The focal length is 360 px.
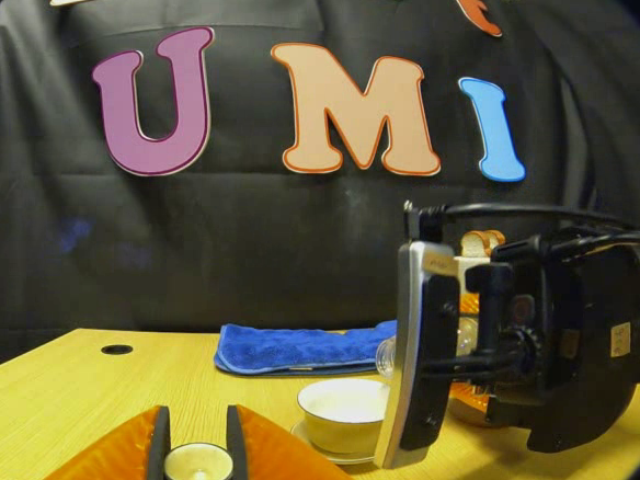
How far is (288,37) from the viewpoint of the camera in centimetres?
64.7

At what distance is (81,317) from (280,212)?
0.464 meters

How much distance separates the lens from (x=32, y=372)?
0.313 meters

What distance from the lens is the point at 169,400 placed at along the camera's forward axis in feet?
1.040

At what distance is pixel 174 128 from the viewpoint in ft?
1.843

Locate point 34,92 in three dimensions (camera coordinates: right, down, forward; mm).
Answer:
(-577, -392, 509)

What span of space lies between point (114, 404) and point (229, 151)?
0.516m

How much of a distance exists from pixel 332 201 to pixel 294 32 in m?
0.434

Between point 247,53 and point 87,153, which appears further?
point 247,53

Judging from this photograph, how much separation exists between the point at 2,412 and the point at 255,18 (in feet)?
2.952

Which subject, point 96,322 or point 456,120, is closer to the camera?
point 96,322

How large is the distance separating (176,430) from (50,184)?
23.43 inches

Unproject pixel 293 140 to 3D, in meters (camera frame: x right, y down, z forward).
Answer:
(-0.042, -0.212, 0.642)

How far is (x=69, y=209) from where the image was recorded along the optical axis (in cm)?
55.0

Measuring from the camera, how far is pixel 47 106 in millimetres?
525

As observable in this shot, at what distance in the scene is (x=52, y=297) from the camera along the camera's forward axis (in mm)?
534

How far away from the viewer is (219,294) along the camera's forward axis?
633mm

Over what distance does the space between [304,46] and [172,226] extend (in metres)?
0.513

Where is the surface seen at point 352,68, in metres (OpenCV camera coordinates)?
(0.099, -0.411, 0.677)

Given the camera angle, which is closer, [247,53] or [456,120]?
[247,53]

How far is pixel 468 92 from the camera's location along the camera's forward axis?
74.2 cm
